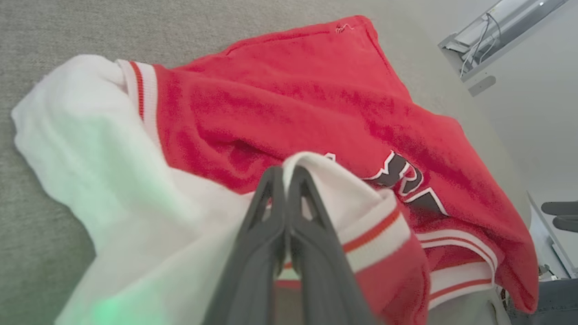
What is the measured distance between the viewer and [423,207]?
25.7 cm

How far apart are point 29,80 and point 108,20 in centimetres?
5.6

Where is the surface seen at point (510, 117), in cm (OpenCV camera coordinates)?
(96.7, -19.6, 141.9)

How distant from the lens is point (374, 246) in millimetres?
104

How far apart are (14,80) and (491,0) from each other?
1517 mm

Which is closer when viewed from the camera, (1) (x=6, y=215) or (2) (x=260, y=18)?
(1) (x=6, y=215)

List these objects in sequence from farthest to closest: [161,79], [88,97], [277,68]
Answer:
1. [277,68]
2. [161,79]
3. [88,97]

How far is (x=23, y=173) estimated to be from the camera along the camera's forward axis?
0.122m

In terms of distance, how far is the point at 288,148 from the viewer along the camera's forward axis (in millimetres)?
183

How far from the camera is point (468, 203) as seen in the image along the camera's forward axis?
257 millimetres

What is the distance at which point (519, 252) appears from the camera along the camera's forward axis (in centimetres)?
25.3

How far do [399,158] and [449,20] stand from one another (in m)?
1.272

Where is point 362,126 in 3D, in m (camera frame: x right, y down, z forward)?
(0.053, -0.026, 0.240)

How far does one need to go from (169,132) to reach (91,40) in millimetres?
65

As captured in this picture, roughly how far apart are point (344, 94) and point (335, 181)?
0.153m

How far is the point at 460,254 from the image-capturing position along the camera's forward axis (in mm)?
247

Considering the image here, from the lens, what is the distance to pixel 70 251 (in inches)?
4.83

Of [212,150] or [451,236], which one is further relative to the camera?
[451,236]

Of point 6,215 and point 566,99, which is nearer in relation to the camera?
point 6,215

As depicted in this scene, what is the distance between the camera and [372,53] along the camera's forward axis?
333mm

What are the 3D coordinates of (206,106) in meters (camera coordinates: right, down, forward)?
(-0.040, -0.027, 0.162)

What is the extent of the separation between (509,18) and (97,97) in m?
2.393

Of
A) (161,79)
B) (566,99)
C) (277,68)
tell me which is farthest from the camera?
(566,99)
